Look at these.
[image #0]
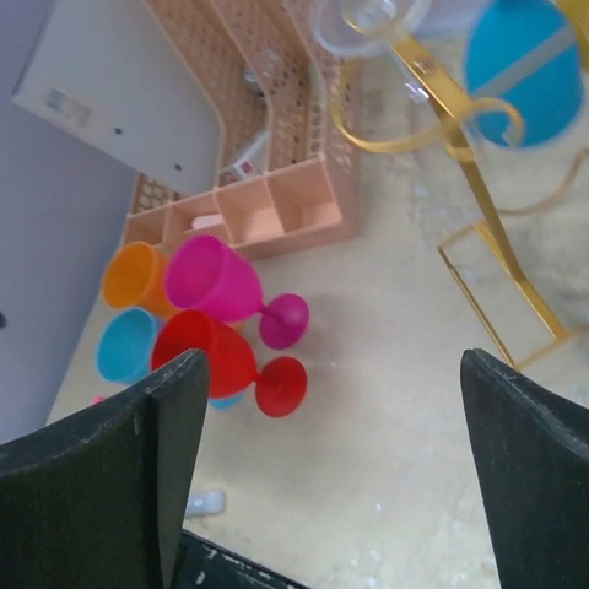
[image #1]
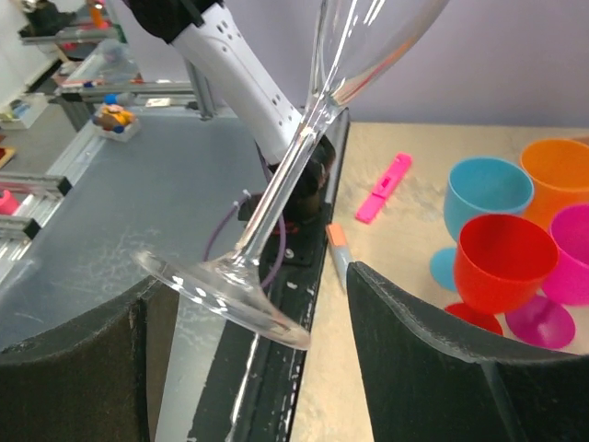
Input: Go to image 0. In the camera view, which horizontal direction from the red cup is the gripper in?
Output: right
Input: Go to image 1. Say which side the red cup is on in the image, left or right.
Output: right
